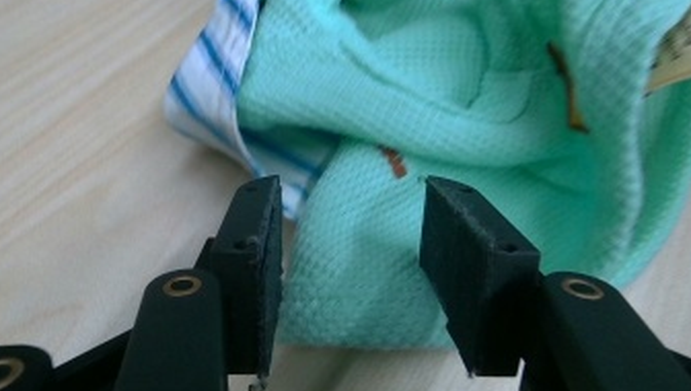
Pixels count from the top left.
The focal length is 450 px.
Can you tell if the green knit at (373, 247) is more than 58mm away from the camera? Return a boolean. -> true
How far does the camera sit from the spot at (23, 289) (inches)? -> approximately 4.7in
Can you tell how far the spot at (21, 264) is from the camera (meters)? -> approximately 0.121m
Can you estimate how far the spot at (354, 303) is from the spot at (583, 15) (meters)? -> approximately 0.096m
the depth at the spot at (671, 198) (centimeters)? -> approximately 13.8cm
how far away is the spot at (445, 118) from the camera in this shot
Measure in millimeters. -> approximately 121mm
